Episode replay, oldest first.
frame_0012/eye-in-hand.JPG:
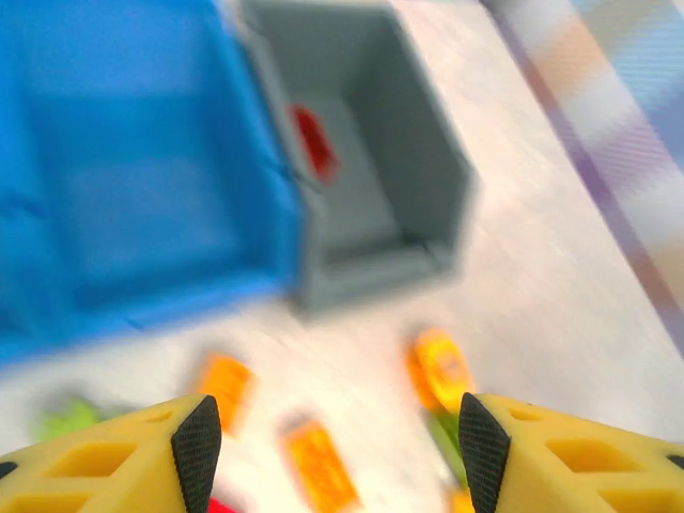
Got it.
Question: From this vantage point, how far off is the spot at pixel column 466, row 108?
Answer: 55.1 cm or so.

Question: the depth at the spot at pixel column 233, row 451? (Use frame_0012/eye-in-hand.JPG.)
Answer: Its depth is about 30.7 cm.

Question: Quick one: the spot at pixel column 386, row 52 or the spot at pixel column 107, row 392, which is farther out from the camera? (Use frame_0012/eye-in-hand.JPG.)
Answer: The spot at pixel column 386, row 52 is further away.

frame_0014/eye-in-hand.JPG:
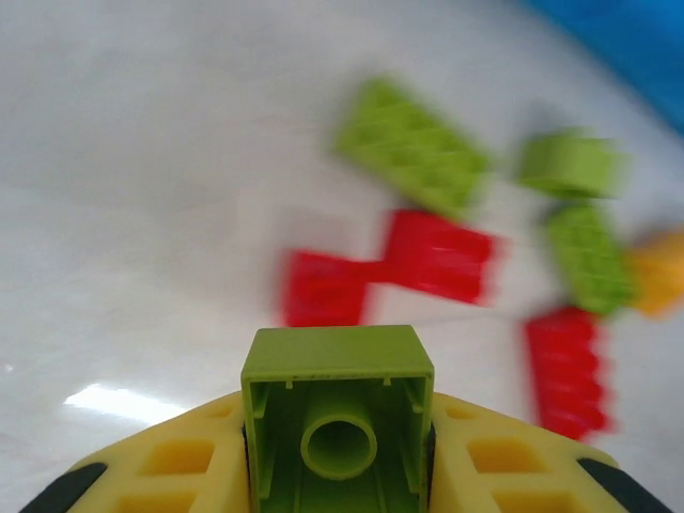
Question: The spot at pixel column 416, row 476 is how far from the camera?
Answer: That's 7.6 cm.

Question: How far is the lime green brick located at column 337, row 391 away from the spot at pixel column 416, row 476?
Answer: ~2.1 cm

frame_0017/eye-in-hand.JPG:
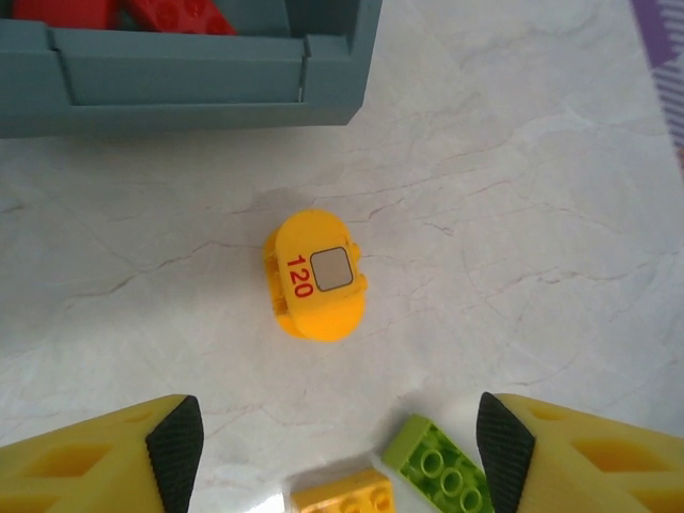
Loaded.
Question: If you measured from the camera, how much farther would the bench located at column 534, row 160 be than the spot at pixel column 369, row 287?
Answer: About 6.1 cm.

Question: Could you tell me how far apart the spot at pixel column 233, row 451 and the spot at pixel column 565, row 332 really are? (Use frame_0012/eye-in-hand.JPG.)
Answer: The distance is about 37.6 cm.

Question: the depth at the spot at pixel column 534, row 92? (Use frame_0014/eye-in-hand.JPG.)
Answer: 19.9 cm from the camera.

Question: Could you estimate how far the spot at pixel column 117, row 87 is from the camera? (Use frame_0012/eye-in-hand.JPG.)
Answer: Looks like 36.3 cm.

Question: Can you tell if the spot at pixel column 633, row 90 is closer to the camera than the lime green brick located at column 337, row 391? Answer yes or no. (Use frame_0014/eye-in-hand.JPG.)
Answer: No

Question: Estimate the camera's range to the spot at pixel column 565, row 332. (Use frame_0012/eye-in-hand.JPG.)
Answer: About 46.9 cm.

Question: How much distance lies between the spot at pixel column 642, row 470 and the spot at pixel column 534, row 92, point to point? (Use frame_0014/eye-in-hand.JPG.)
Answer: ~23.3 cm

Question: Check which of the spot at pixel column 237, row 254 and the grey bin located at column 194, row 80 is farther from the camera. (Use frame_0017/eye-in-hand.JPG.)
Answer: The spot at pixel column 237, row 254, by depth.

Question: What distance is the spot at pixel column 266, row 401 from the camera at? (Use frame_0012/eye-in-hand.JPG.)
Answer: 32.8 cm.

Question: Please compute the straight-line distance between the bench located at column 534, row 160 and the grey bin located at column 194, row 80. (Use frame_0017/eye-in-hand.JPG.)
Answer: approx 24.1 cm

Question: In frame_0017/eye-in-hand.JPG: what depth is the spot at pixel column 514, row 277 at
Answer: That's 27.9 cm.

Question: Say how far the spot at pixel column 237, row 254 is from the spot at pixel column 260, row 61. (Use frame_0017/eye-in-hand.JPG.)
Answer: My estimate is 9.2 cm.

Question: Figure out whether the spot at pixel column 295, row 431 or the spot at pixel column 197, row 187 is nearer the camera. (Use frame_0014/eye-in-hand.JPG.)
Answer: The spot at pixel column 295, row 431 is in front.

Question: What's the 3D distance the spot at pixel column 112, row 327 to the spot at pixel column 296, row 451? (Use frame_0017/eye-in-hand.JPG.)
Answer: I get 10.8 cm.

